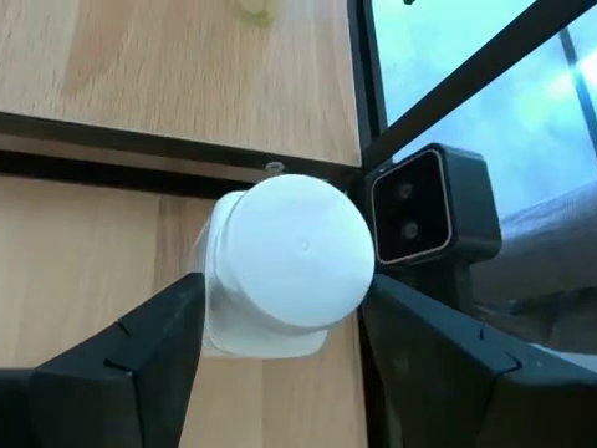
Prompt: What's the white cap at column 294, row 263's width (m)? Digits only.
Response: 0.042

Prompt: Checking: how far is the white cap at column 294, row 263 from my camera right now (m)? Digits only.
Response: 0.101

